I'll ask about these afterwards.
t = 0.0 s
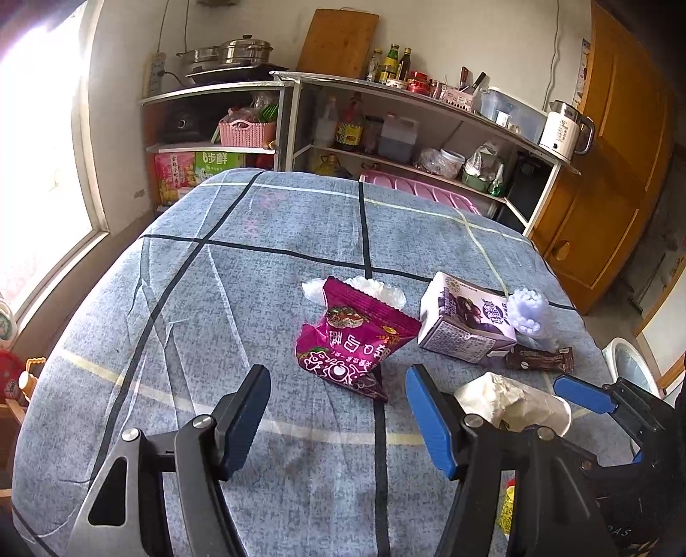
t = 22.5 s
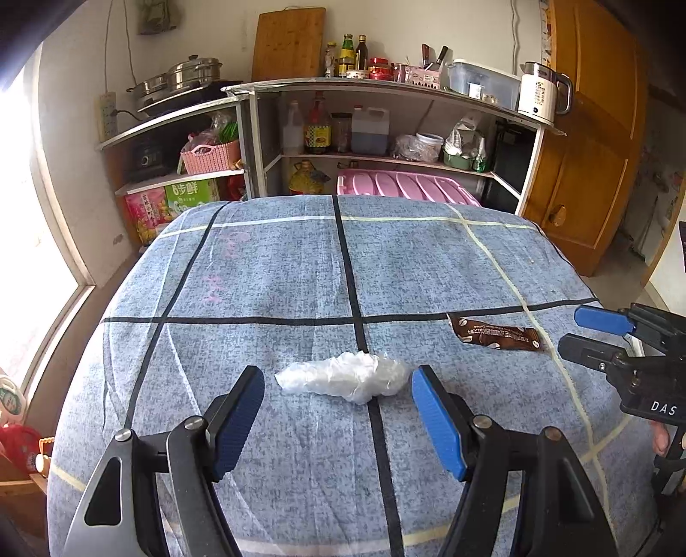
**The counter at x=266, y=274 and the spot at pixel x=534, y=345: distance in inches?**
The segment joining the counter at x=266, y=274 and the spot at pixel x=534, y=345 has a length of 9.6 inches.

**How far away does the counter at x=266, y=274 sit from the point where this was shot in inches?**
Along the camera's viewing axis, the counter at x=266, y=274 is 9.1 inches out.

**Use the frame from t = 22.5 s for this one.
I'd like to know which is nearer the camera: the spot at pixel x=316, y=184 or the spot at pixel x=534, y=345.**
Of the spot at pixel x=534, y=345 and the spot at pixel x=316, y=184, the one nearer the lens is the spot at pixel x=534, y=345.

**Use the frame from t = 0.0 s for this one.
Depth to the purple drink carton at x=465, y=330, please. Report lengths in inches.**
The purple drink carton at x=465, y=330 sits 6.4 inches from the camera.

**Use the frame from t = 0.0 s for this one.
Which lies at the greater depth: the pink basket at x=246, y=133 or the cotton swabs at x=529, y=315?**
Between the pink basket at x=246, y=133 and the cotton swabs at x=529, y=315, the one lying at greater depth is the pink basket.

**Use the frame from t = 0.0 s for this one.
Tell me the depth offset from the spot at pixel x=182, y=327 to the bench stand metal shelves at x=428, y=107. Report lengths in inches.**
Relative to the spot at pixel x=182, y=327, the bench stand metal shelves at x=428, y=107 is further back by 22.5 inches.

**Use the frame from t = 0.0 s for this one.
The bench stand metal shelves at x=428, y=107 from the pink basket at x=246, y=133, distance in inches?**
The bench stand metal shelves at x=428, y=107 and the pink basket at x=246, y=133 are 26.2 inches apart.

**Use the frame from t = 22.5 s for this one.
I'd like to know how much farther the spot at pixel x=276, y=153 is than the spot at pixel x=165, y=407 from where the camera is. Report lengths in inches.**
The additional distance from the camera to the spot at pixel x=276, y=153, beyond the spot at pixel x=165, y=407, is 31.8 inches.

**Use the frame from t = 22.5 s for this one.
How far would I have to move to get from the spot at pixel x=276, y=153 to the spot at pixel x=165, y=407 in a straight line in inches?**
The segment joining the spot at pixel x=276, y=153 and the spot at pixel x=165, y=407 has a length of 41.7 inches.

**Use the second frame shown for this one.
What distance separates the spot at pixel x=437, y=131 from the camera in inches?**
Along the camera's viewing axis, the spot at pixel x=437, y=131 is 39.4 inches out.

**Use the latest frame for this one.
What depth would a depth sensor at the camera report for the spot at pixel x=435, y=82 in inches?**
In camera coordinates, the spot at pixel x=435, y=82 has a depth of 30.4 inches.

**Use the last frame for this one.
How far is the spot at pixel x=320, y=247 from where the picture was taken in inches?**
Relative to the camera, the spot at pixel x=320, y=247 sits at a depth of 10.3 inches.

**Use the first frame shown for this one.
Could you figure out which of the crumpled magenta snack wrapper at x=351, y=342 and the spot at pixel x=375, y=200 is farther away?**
Of the crumpled magenta snack wrapper at x=351, y=342 and the spot at pixel x=375, y=200, the one farther from the camera is the spot at pixel x=375, y=200.

